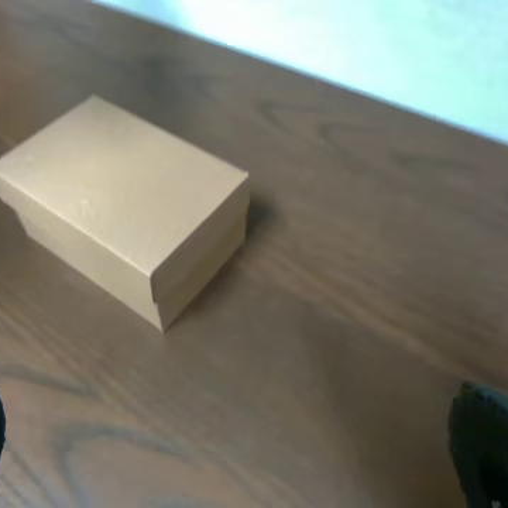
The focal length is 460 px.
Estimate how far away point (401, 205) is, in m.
0.522
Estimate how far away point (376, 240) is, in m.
0.491
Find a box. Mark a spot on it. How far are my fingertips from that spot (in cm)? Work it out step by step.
Where the fingertips would meet: at (222, 420), depth ≈ 9.5 cm
Box: at (131, 203), depth ≈ 38.3 cm
Forward = object depth − fingertip depth = 38.3 − 9.5 = 28.8 cm
Right of the fingertips ≈ -7.6 cm
Down from the fingertips ≈ -7.5 cm
Total distance = √(forward² + right² + down²) = √(28.8² + (-7.6)² + (-7.5)²) = 30.7 cm
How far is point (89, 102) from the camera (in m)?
0.465
